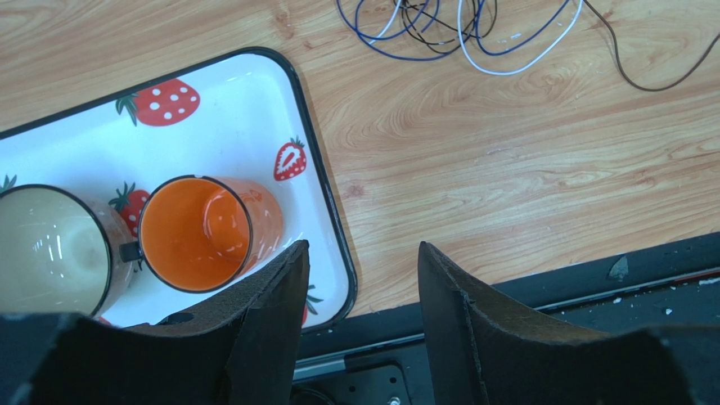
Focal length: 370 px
**In the frame, which way do you look from the white strawberry-print tray at (245,101) to find the orange cup at (198,232): down or up?**
down

**Which lateral side of the fingertips, as seen in the photo, is the orange cup at (198,232) on?**
left

**Is the cream cup at (50,249) located left or right of the gripper in the camera view?**
left

